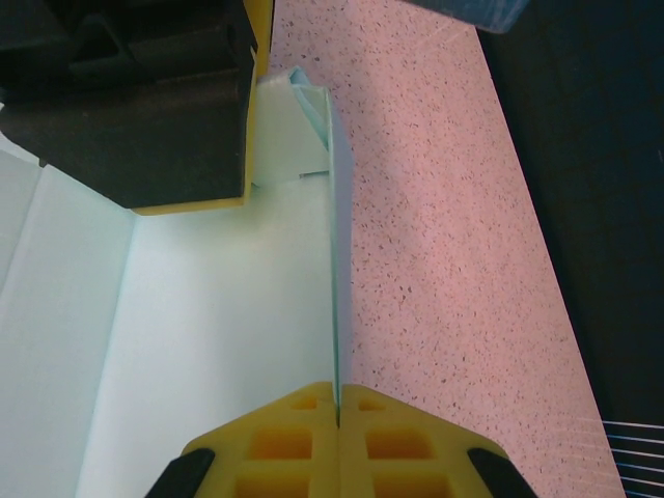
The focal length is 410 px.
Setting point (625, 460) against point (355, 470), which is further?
point (625, 460)

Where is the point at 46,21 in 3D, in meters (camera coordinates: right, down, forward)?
(-0.045, -0.036, 0.063)

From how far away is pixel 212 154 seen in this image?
0.098 meters

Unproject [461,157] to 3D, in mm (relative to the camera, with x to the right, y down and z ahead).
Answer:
(117, -88, 373)

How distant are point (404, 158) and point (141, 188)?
237 millimetres

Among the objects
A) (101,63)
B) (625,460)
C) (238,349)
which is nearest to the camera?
(101,63)

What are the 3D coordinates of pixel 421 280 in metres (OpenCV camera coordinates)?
(0.065, 0.020, 0.300)

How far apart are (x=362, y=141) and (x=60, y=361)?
21.9 centimetres

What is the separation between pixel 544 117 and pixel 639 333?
0.853 ft

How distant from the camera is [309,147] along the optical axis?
135 millimetres

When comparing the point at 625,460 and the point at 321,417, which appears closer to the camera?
the point at 321,417

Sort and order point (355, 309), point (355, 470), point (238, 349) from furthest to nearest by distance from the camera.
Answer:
point (355, 309) → point (238, 349) → point (355, 470)

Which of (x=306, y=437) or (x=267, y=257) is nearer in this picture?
(x=306, y=437)

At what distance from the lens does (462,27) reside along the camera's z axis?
16.82 inches

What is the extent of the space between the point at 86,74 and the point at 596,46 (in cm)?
47.5

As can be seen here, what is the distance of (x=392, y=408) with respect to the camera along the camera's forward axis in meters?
0.077

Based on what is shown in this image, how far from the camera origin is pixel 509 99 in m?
0.467

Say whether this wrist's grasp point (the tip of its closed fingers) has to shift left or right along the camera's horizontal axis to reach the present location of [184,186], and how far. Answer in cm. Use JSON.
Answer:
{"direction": "left", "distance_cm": 4.2}

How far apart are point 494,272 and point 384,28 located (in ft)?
0.762

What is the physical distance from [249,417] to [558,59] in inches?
19.37

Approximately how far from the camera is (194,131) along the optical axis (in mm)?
92

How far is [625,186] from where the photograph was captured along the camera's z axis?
415mm

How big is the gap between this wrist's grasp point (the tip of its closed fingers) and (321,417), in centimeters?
2.1

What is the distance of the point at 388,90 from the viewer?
0.318 meters

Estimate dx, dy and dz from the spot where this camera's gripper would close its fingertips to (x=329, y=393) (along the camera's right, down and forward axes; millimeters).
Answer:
(-2, -5, -9)

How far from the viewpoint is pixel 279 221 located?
0.148m

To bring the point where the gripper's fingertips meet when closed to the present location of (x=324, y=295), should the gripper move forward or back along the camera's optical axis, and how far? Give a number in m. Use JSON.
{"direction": "forward", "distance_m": 0.042}
